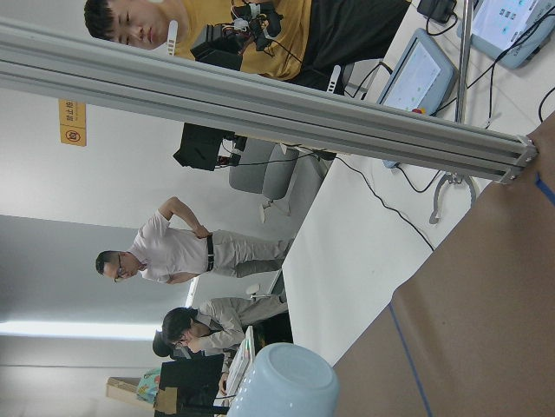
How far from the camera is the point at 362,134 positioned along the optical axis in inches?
19.26

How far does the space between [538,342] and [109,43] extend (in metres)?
0.620

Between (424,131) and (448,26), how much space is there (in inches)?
22.59

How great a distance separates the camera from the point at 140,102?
428mm

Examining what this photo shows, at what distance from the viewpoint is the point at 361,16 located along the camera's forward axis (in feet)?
4.592

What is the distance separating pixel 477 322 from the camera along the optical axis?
0.618 metres

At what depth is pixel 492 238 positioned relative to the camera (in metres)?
0.610

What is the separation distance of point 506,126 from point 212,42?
710 mm

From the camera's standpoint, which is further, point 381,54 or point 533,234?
point 381,54

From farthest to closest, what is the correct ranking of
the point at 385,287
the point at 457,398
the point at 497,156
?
the point at 385,287 → the point at 457,398 → the point at 497,156

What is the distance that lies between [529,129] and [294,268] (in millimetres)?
1145

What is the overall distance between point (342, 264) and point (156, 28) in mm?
1003

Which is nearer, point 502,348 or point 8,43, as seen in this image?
point 8,43

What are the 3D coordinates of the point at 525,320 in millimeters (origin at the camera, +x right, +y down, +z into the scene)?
(334, 153, 541)

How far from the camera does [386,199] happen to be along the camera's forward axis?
3.576 ft

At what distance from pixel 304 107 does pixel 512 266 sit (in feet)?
1.246

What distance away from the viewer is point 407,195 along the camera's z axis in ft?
3.302

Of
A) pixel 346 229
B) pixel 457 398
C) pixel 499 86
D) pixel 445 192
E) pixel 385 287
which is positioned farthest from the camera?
pixel 346 229

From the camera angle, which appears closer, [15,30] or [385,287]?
[15,30]

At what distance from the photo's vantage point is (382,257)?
3.526ft

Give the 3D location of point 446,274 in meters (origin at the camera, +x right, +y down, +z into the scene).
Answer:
(0.290, 0.116, 0.693)

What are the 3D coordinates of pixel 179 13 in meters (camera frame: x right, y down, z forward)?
(-0.342, -0.671, 1.390)

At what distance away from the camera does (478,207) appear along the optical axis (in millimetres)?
641
